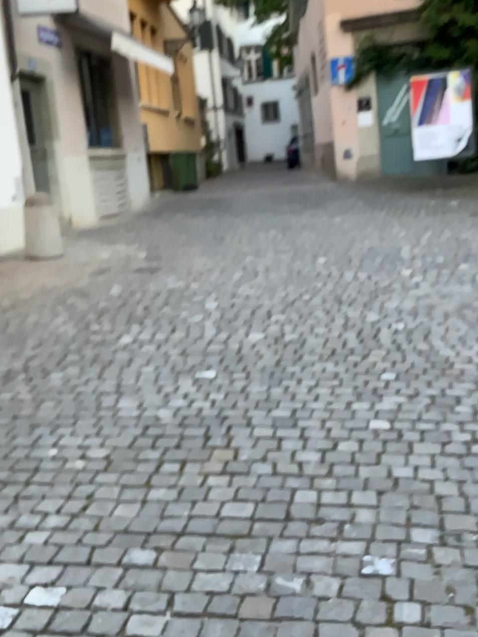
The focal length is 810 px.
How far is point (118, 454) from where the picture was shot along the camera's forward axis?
3229 mm

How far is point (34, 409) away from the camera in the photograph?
3.77 meters

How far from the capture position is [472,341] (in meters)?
4.43

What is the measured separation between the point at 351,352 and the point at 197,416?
1138 millimetres

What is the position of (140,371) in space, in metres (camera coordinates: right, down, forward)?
(-0.51, 0.27, 4.23)

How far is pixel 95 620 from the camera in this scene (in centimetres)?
220

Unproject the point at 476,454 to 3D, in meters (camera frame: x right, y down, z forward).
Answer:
(0.89, 0.51, 3.06)

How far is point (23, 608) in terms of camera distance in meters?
2.27

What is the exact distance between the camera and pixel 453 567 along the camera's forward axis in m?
2.34

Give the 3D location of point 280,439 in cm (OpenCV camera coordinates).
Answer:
(17, 49, 328)

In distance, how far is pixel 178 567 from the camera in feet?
7.94

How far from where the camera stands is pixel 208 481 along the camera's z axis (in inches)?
117

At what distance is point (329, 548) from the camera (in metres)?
2.47
